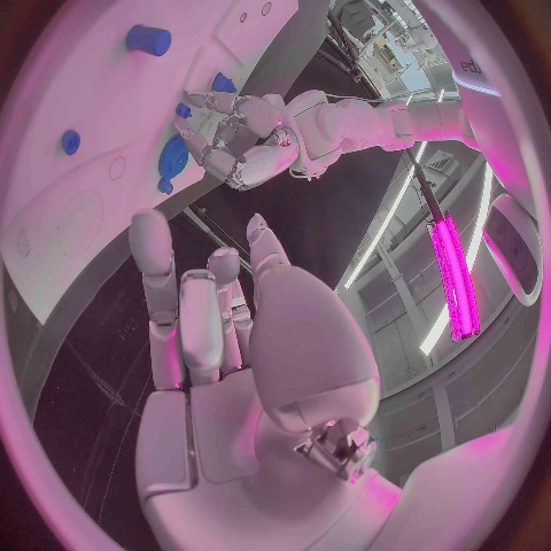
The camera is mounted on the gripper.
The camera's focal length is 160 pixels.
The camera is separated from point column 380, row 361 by 6.2ft.
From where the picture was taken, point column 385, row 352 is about 6.3ft away.
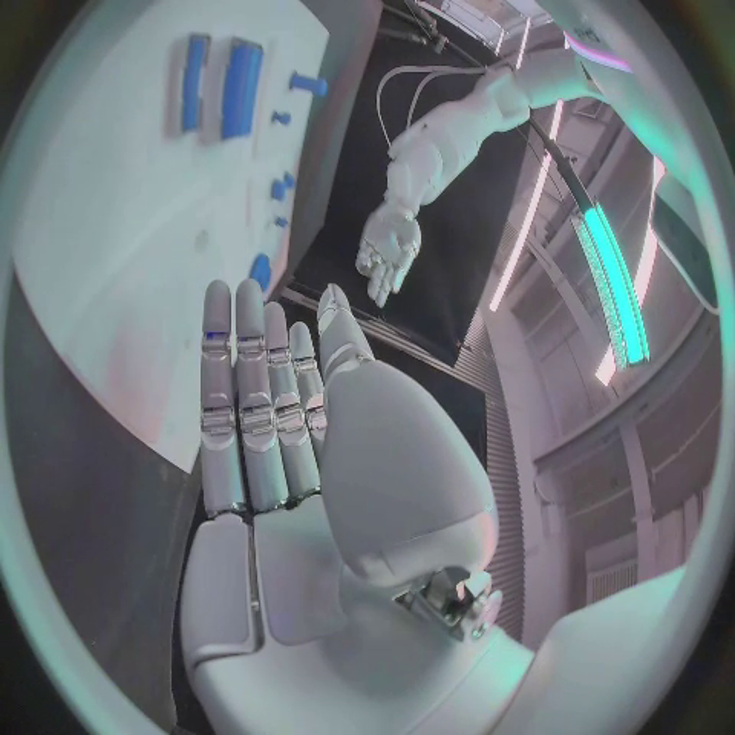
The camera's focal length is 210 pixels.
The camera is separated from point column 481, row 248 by 3.2ft.
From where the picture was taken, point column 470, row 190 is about 2.7ft away.
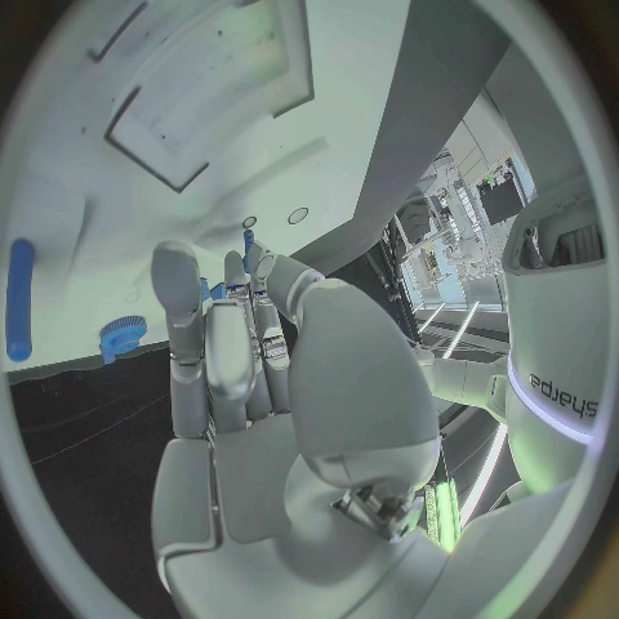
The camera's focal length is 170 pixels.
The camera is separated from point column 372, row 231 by 1.4ft.
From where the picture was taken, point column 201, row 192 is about 0.3ft away.
